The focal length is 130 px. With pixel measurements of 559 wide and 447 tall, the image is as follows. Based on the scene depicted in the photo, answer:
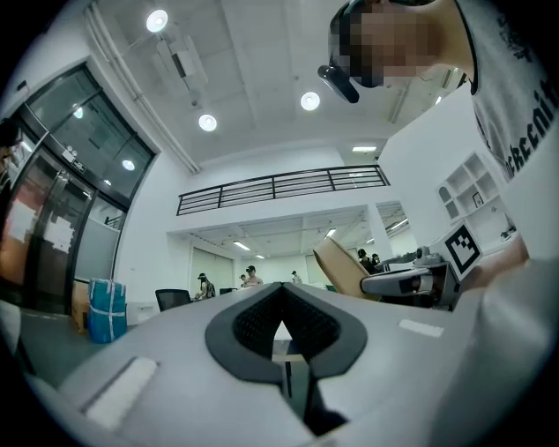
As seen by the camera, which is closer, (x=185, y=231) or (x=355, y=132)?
(x=185, y=231)

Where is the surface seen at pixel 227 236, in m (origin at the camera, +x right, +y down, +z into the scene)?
(-1.787, 0.465, 4.435)

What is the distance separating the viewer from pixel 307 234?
4511 mm

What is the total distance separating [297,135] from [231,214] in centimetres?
327.6

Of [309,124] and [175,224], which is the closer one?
[175,224]

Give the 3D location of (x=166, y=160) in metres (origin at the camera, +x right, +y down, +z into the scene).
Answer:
(-3.428, -1.867, 3.061)

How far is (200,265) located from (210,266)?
613mm

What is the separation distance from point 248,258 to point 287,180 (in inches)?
188.60

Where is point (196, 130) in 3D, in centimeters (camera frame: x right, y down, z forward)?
(-268.6, -295.8, 331.9)

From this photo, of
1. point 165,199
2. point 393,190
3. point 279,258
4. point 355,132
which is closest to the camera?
point 393,190

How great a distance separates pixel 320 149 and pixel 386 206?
2700 millimetres

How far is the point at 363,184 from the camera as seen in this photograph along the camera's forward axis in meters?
3.096

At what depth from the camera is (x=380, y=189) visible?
270.0cm

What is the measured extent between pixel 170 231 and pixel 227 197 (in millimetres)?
1875

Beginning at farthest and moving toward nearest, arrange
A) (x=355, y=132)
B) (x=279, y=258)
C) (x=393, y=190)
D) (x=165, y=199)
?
1. (x=279, y=258)
2. (x=355, y=132)
3. (x=165, y=199)
4. (x=393, y=190)

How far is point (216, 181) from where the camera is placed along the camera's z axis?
3.793 metres

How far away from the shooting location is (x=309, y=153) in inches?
147.26

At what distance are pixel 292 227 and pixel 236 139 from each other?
357.5cm

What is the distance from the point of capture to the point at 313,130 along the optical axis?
3.860 metres

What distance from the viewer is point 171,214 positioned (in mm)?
3313

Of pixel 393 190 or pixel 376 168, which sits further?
pixel 376 168

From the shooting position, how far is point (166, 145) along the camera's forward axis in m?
2.988

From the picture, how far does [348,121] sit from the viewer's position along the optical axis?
3.653m
